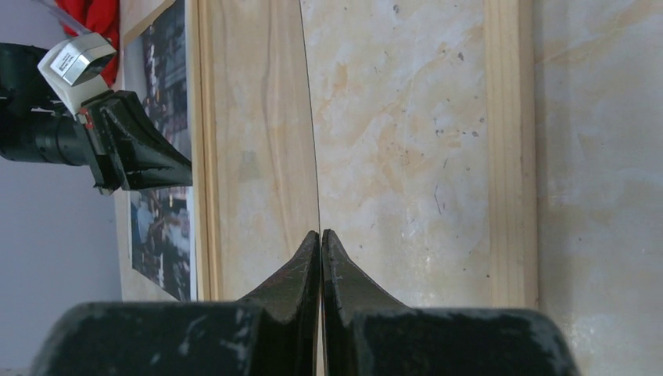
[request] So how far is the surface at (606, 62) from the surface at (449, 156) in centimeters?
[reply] 7.6 centimeters
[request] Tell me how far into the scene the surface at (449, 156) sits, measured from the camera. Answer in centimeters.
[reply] 18.6 centimeters
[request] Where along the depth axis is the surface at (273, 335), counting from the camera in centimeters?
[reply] 4.1 centimeters
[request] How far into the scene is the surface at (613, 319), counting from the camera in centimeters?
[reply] 13.8 centimeters
